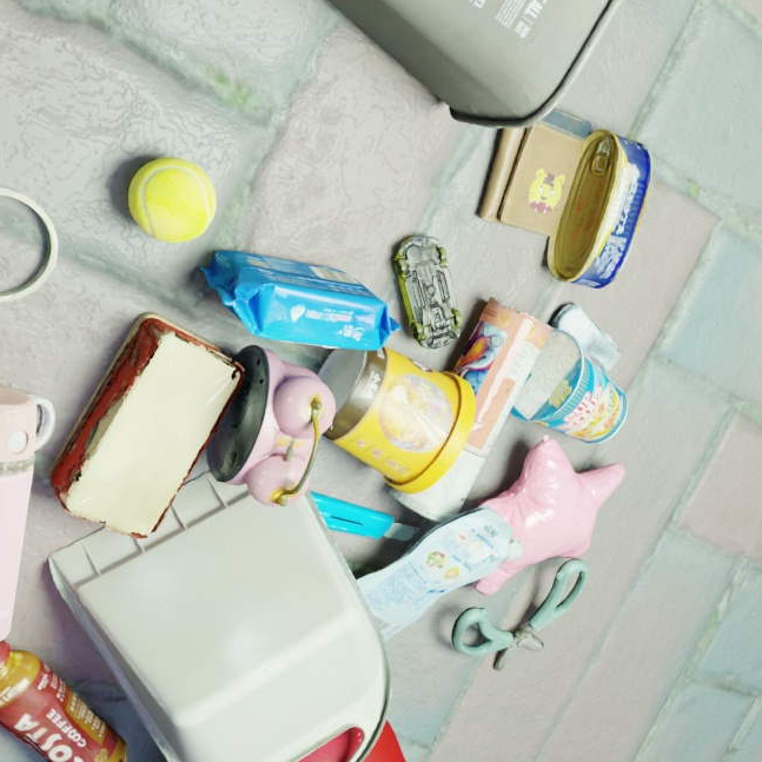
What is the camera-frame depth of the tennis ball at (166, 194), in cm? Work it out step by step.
Edges: (127, 199), (216, 199)
Real span across the view ≈ 6.9 cm
Span in pixels = 216 − 127 = 89 px
Focal length ≈ 1080 px
Distance from the camera = focal length × real span ÷ span in pixels = 1080 × 6.9 ÷ 89 = 83.7 cm
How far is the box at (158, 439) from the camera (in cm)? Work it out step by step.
Edges: (196, 334), (89, 521)
Real span across the view ≈ 17.5 cm
Span in pixels = √((196 − 89)² + (521 − 334)²) = 215 px
Distance from the camera = focal length × real span ÷ span in pixels = 1080 × 17.5 ÷ 215 = 87.9 cm
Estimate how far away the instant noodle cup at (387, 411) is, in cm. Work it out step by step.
Edges: (326, 432), (470, 432)
Real span across the view ≈ 12.9 cm
Span in pixels = 470 − 326 = 144 px
Distance from the camera = focal length × real span ÷ span in pixels = 1080 × 12.9 ÷ 144 = 96.8 cm
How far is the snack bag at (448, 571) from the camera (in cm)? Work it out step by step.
Edges: (370, 611), (506, 522)
Real span across the view ≈ 15.8 cm
Span in pixels = √((506 − 370)² + (611 − 522)²) = 163 px
Distance from the camera = focal length × real span ÷ span in pixels = 1080 × 15.8 ÷ 163 = 104.7 cm
